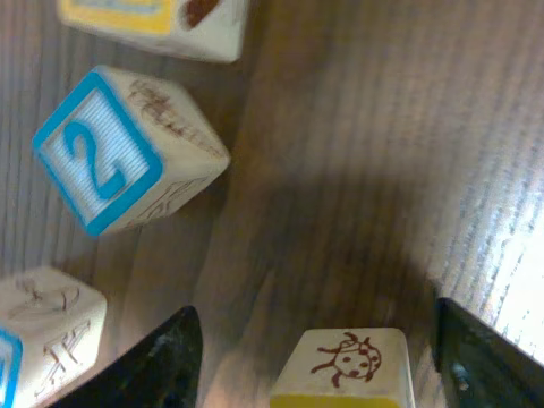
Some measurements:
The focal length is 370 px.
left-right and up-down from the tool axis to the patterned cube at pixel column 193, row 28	3 cm to the left and 7 cm up
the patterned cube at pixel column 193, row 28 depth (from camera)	8 cm
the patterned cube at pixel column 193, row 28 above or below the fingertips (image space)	above
